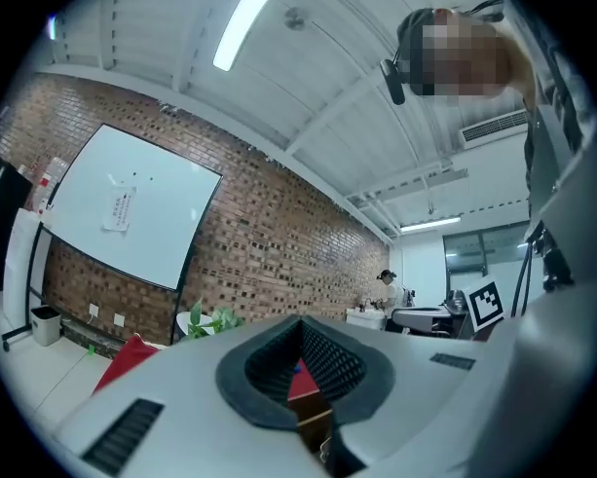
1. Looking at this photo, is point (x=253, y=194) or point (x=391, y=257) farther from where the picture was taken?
point (x=391, y=257)
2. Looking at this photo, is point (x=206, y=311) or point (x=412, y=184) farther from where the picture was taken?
point (x=412, y=184)
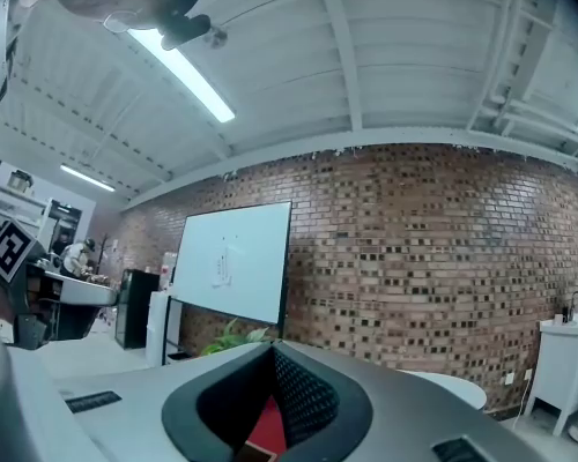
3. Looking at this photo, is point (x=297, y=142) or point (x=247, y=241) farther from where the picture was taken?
point (x=297, y=142)
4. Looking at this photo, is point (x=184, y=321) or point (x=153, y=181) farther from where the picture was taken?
point (x=153, y=181)
